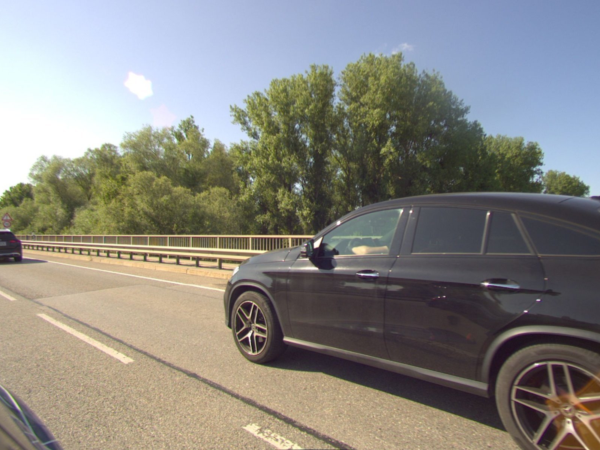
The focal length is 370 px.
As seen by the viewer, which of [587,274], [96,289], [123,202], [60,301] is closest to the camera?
[587,274]

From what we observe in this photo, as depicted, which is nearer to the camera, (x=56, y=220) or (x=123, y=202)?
(x=123, y=202)

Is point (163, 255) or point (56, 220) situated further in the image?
point (56, 220)

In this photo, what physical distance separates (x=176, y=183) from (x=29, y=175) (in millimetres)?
28157

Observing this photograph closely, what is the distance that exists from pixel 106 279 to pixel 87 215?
44906 mm

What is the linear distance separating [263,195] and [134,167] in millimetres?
28987

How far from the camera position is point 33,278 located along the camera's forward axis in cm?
1335

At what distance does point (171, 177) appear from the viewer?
141ft

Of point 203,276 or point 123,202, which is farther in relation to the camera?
point 123,202

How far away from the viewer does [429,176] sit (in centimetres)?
5284

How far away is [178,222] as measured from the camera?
28060 mm

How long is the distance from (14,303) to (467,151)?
183 feet

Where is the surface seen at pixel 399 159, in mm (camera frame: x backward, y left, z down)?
(-53227, -14286, -9178)

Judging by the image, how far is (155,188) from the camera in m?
26.9

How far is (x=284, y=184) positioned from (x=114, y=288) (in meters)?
58.7

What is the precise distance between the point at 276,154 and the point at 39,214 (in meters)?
35.6

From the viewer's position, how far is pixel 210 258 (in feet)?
38.2

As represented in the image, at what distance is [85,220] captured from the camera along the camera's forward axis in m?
44.7

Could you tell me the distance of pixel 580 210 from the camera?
2.20m

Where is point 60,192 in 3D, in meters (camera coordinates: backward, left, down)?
(-55.58, 34.56, -4.59)

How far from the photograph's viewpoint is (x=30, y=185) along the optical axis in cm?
5751

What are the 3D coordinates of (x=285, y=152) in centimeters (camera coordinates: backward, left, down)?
(-6129, 231, -1151)

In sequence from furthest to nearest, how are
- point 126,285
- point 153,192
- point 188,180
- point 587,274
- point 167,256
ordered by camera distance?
1. point 188,180
2. point 153,192
3. point 167,256
4. point 126,285
5. point 587,274
